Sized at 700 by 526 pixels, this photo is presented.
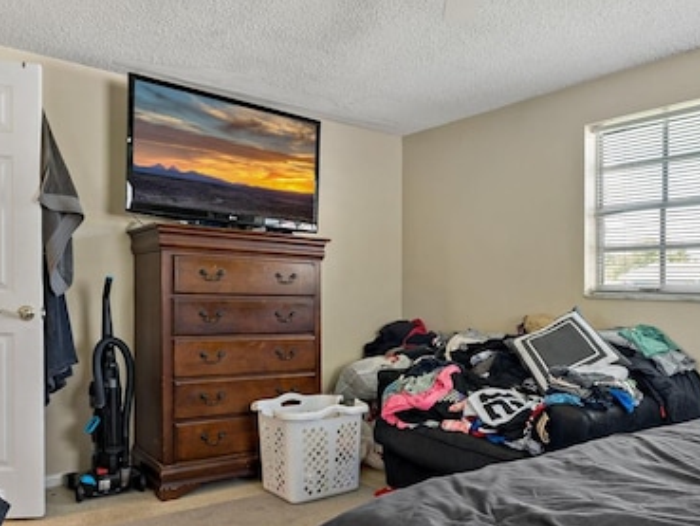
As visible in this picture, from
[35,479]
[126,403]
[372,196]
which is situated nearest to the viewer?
[35,479]

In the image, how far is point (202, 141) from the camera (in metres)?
3.34

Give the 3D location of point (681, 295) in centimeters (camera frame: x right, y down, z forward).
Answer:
(180, 19, 316)

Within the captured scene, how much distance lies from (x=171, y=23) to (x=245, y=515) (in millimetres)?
2410

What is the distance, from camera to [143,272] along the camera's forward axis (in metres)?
3.17

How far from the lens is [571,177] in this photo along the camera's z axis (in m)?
3.64

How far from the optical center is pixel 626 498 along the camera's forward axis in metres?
1.12

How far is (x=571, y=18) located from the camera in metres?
2.78

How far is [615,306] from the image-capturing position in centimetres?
341

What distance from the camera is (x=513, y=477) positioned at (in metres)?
1.20

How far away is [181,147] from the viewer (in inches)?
128

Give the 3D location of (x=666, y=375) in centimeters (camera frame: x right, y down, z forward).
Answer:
(157, 57, 286)

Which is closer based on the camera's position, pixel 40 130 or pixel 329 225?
pixel 40 130

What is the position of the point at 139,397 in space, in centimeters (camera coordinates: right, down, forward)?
(-124, 79, 318)

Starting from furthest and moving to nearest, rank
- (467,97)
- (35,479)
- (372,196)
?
1. (372,196)
2. (467,97)
3. (35,479)

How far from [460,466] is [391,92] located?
2.37m

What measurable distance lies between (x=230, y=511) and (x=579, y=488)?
6.56 feet

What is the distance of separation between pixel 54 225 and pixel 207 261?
779mm

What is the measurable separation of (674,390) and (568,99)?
1.89 m

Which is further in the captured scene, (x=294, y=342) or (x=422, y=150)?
(x=422, y=150)

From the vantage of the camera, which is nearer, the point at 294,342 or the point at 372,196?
the point at 294,342

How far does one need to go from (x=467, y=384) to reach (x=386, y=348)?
144 centimetres

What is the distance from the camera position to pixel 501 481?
118 cm
